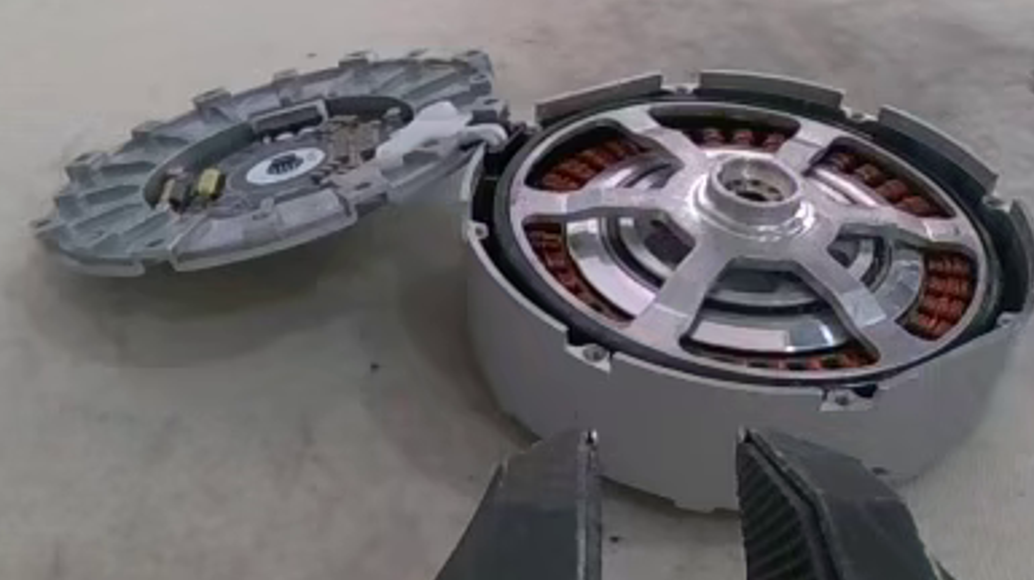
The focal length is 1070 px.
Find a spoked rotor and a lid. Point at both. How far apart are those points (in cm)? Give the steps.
Spoked rotor: at (750, 237), depth ≈ 16.7 cm
Lid: at (267, 189), depth ≈ 18.6 cm
Difference across the image ≈ 8.2 cm
Depth difference = 18.6 - 16.7 = 1.9 cm
Distance = √(difference across the image² + depth difference²) = √(8.2² + 1.9²) = 8.4 cm
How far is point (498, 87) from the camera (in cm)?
25.3
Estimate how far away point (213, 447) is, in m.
0.16
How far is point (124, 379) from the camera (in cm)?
16.9
